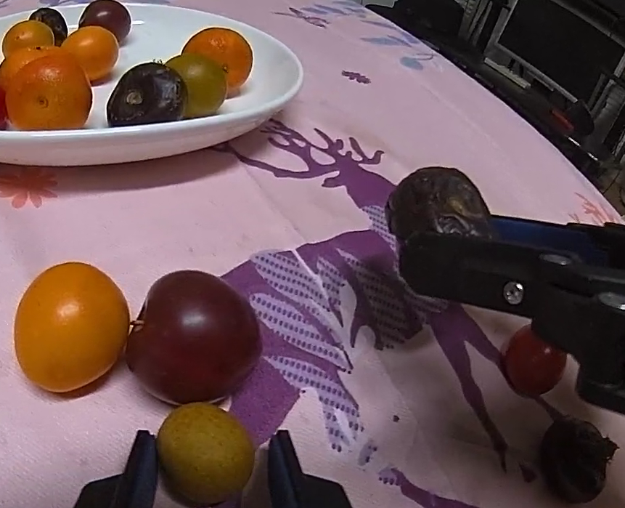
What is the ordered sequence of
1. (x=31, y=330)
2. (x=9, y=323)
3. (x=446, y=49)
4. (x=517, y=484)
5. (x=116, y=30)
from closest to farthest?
(x=31, y=330)
(x=9, y=323)
(x=517, y=484)
(x=116, y=30)
(x=446, y=49)

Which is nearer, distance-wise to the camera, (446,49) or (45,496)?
(45,496)

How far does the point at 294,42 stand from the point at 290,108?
0.164 meters

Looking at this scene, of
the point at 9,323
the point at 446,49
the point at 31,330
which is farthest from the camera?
the point at 446,49

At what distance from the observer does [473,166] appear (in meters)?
0.314

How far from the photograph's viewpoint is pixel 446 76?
0.454 metres

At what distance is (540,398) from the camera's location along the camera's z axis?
0.179 meters

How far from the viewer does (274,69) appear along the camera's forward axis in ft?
0.922

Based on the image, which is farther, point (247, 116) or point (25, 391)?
point (247, 116)

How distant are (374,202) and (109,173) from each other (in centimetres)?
13.3

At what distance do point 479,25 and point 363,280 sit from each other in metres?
1.509

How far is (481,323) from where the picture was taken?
198 mm

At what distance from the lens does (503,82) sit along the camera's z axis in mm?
985

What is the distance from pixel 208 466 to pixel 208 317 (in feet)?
0.125

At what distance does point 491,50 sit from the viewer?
138.4 cm

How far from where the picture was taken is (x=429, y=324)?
185 mm

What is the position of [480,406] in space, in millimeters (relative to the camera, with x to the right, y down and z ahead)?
(70, 57, 164)

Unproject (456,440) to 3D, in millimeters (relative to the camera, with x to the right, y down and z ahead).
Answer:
(56, 65, 149)

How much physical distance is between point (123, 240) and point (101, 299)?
56 millimetres

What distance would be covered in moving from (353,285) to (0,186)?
16.0 cm

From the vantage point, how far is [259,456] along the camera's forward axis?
0.399 feet

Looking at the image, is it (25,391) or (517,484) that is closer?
(25,391)

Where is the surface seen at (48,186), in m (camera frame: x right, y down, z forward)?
(-0.113, -0.034, 0.171)
